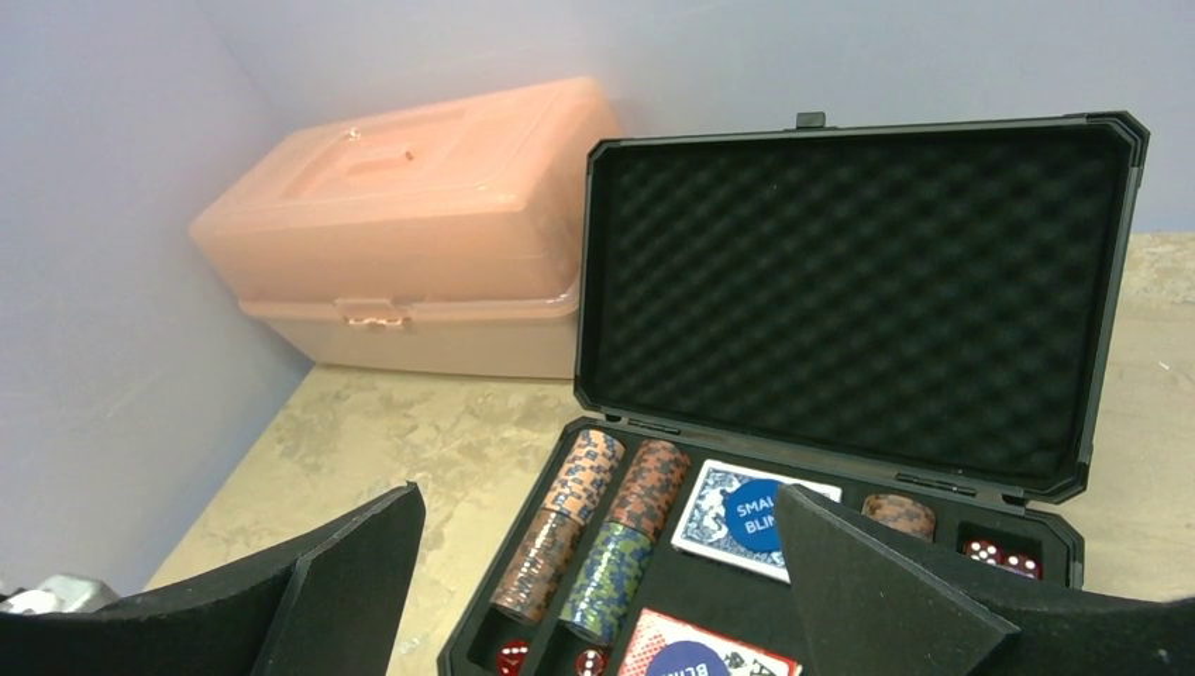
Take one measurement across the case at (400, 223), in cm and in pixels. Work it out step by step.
Real size ≈ 26.5 cm
Edge pixels: (392, 367), (408, 110)
Size in pixels = √((408 − 392)² + (367 − 110)²) = 257 px
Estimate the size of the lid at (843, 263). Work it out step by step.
Real size ≈ 33.2 cm
Edge pixels: (587, 218), (1112, 312)
Size in pixels = √((1112 − 587)² + (312 − 218)²) = 533 px
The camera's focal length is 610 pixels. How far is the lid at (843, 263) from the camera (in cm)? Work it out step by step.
Depth = focal length × real size ÷ size in pixels = 610 × 33.2 ÷ 533 = 38.0 cm
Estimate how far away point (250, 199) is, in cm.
60.0
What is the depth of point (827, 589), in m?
0.112
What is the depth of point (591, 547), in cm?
40.5
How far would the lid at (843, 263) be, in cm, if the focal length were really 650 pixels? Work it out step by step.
Depth = focal length × real size ÷ size in pixels = 650 × 33.2 ÷ 533 = 40.5 cm
